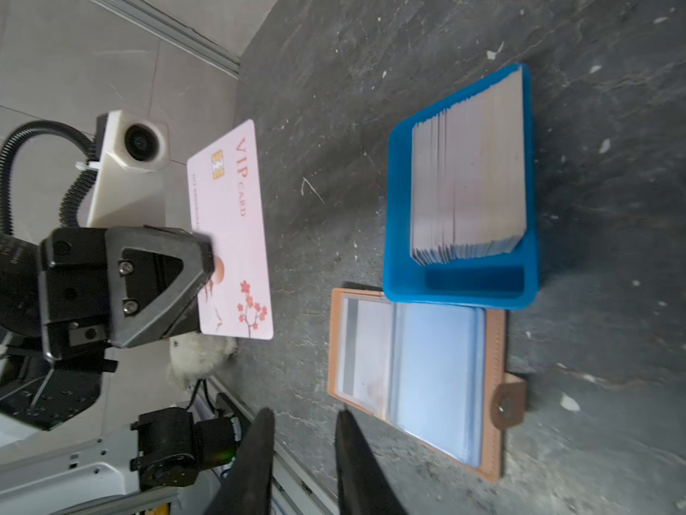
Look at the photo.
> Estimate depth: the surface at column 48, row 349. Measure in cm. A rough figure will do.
14 cm
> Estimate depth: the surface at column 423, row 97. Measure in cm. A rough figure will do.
28 cm
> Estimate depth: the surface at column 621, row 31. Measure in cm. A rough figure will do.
18 cm
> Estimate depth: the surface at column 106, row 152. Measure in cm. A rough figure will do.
16 cm
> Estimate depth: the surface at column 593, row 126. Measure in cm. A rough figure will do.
19 cm
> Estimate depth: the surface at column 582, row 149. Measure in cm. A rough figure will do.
19 cm
